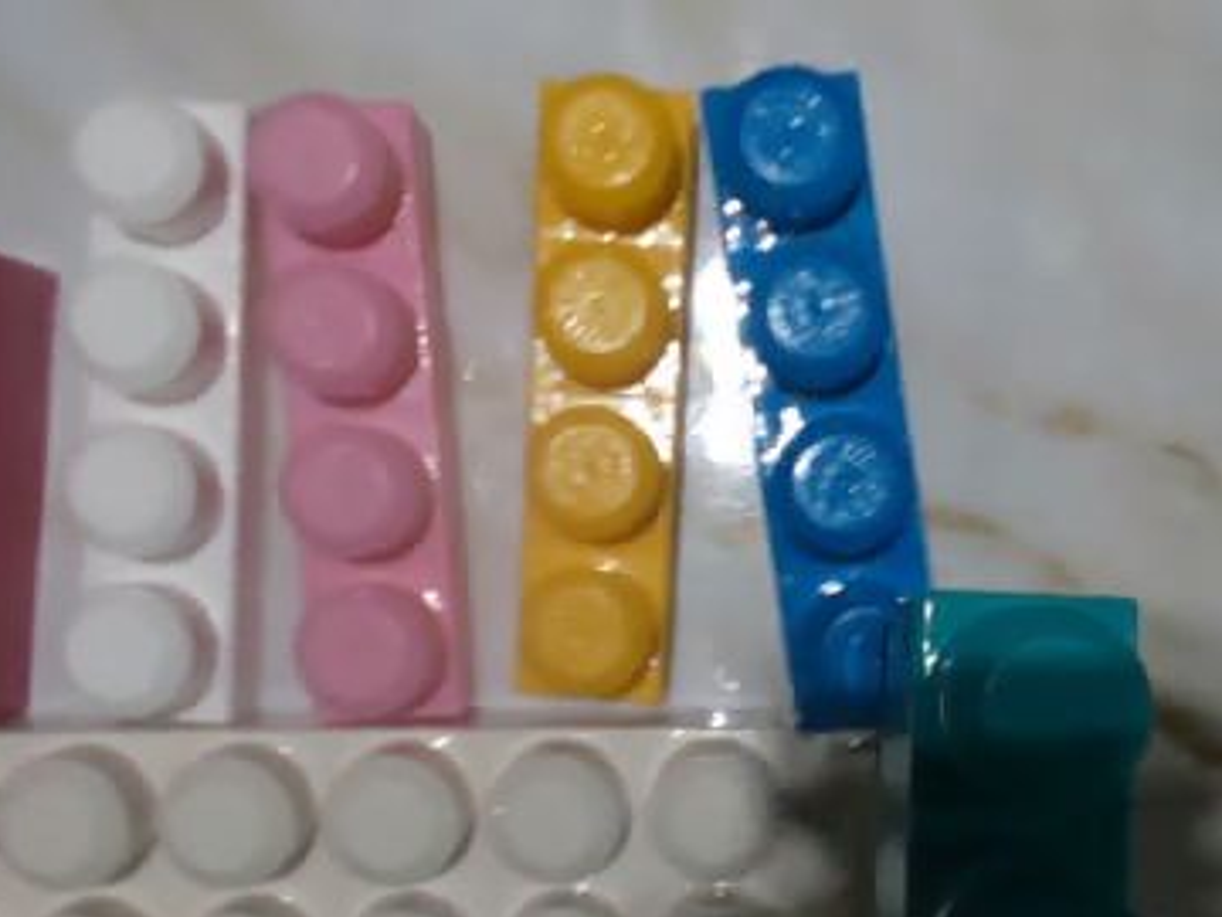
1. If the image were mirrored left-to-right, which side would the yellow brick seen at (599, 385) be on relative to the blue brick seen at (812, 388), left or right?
right
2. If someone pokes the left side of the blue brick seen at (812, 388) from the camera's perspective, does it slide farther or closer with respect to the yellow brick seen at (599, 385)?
farther
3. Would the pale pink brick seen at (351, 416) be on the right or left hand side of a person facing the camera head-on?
right
